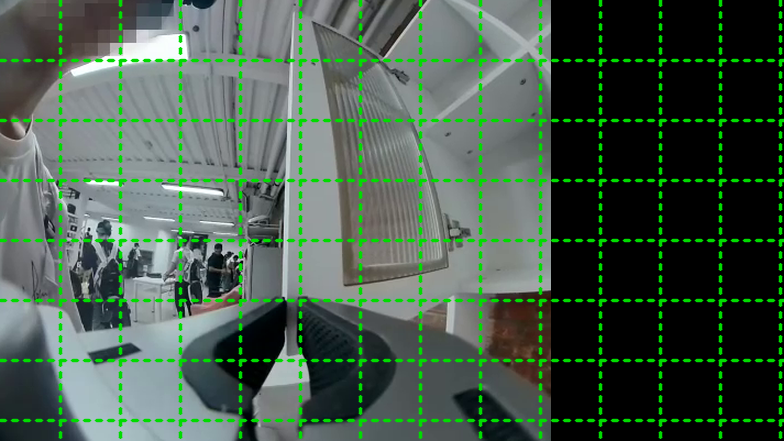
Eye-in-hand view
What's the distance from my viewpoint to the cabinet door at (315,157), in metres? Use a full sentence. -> From the viewpoint of this photo, the cabinet door at (315,157) is 0.13 m away.
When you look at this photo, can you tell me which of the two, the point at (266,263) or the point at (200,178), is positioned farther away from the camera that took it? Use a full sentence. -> Of the point at (266,263) and the point at (200,178), the one sitting further away is the point at (200,178).
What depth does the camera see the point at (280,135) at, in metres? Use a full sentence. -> The depth of the point at (280,135) is 1.57 m.
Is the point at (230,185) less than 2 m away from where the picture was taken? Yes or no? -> No
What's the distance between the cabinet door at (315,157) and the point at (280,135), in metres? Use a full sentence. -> Measured in 3D, the distance from the cabinet door at (315,157) to the point at (280,135) is 1.65 m.
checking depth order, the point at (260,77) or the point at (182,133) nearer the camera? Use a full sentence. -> Of the point at (260,77) and the point at (182,133), the camera is closer to the point at (260,77).
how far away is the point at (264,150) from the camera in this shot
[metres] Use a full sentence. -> The distance between the lens and the point at (264,150) is 2.46 m.
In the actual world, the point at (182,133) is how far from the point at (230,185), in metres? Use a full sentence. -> The distance of the point at (182,133) from the point at (230,185) is about 1.48 m.
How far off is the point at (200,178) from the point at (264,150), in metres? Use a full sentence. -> The 3D distance between the point at (264,150) and the point at (200,178) comes to 1.45 m.
